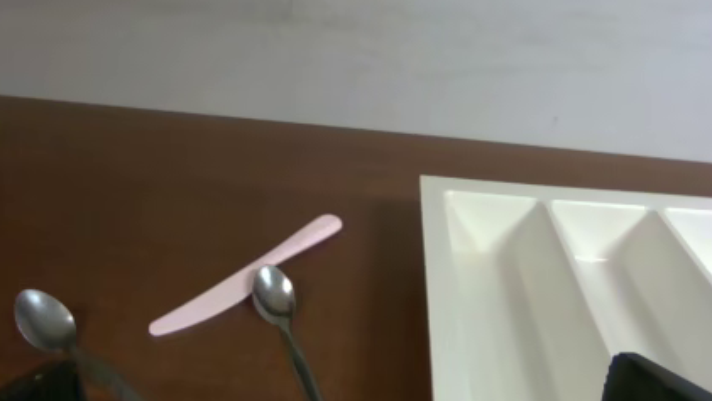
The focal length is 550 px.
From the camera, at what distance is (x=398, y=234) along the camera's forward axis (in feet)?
1.456

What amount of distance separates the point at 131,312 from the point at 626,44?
514 millimetres

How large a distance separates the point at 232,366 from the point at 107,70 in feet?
1.490

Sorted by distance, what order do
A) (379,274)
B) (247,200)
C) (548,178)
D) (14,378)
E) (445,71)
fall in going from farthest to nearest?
(445,71) > (548,178) > (247,200) > (379,274) > (14,378)

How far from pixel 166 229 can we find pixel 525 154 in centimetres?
37.1

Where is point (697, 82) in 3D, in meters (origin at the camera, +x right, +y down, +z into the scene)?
(0.348, -0.121, 0.557)

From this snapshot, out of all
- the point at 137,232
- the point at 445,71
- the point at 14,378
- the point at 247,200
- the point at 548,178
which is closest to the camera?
the point at 14,378

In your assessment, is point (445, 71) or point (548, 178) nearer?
point (548, 178)

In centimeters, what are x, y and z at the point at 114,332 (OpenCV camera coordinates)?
(-14.9, 8.1, 33.6)

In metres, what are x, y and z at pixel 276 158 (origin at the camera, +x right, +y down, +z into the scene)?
(-0.080, -0.043, 0.551)

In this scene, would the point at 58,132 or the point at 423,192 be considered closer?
the point at 423,192

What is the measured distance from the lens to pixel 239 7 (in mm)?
579

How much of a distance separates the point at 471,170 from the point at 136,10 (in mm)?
400

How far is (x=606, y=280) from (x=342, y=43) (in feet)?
1.143

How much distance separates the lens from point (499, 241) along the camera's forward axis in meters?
0.425

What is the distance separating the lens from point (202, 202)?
473mm

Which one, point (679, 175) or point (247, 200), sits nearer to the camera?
point (247, 200)

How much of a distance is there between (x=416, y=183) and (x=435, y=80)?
13.6 centimetres

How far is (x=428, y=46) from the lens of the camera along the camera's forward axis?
0.573 meters

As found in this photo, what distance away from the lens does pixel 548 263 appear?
384 mm

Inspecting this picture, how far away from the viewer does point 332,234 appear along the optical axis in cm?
43.9

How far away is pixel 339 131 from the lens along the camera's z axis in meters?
0.618

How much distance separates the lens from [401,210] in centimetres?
47.5
